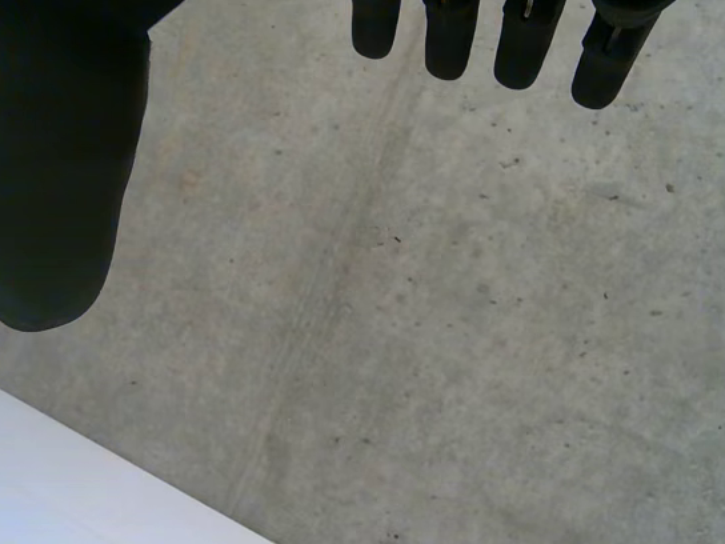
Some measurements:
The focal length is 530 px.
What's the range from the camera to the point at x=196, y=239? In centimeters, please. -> 76.7cm
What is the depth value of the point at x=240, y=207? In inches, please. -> 29.9in
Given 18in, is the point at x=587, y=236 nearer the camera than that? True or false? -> false
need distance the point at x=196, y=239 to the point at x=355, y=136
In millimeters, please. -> 275mm
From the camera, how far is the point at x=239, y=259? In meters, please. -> 0.748m
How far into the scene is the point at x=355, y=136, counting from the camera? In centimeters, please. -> 73.7cm
